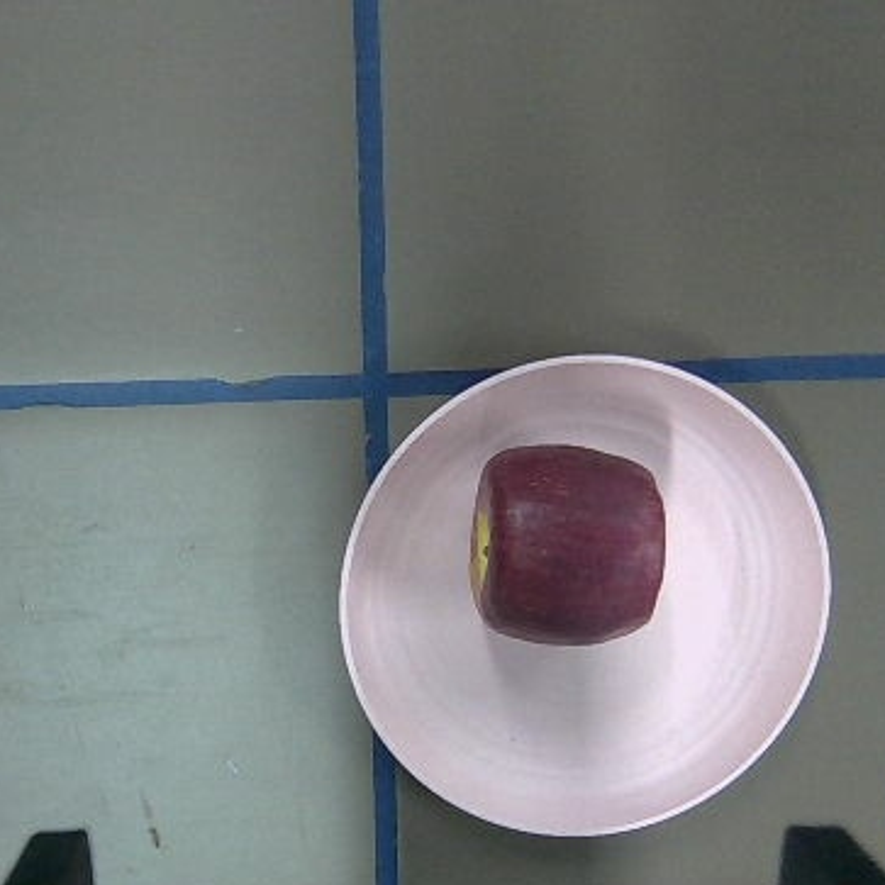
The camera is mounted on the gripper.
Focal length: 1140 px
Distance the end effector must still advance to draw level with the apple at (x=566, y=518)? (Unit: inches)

9.8

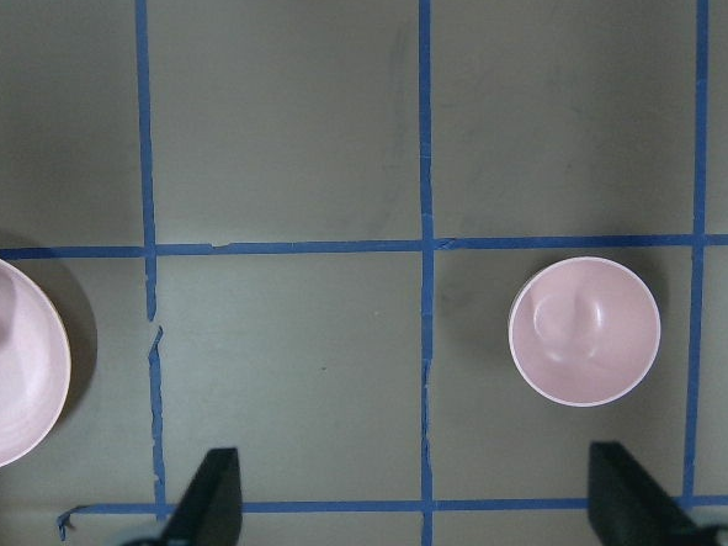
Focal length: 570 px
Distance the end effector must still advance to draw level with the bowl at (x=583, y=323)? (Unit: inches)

13.4

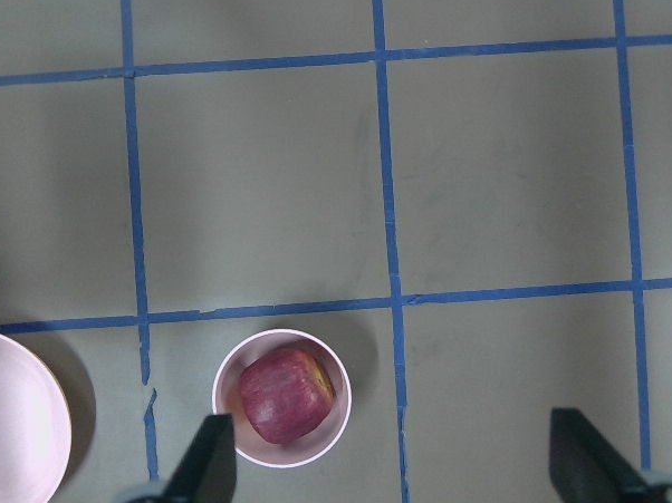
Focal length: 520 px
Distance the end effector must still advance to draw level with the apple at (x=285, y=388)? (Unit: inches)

11.2

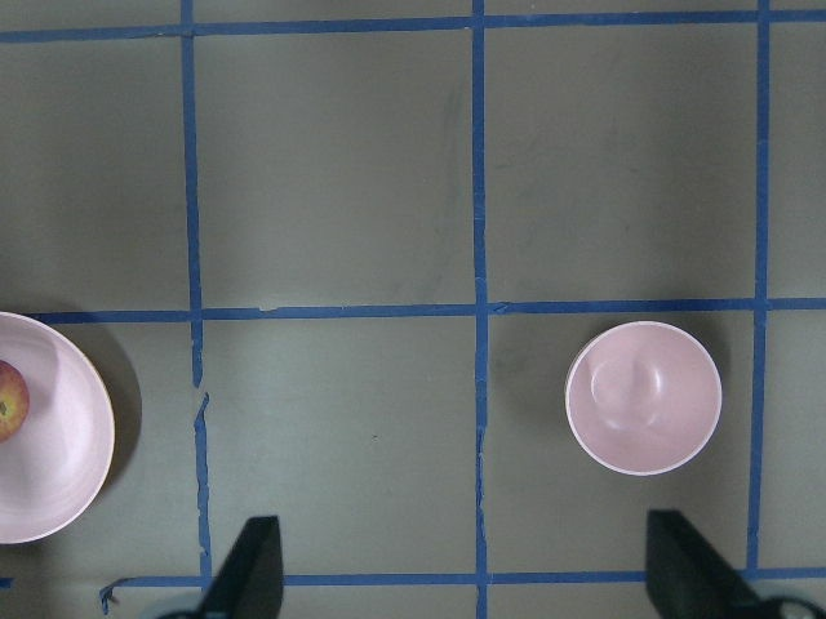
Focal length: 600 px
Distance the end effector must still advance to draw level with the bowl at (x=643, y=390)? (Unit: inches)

13.7

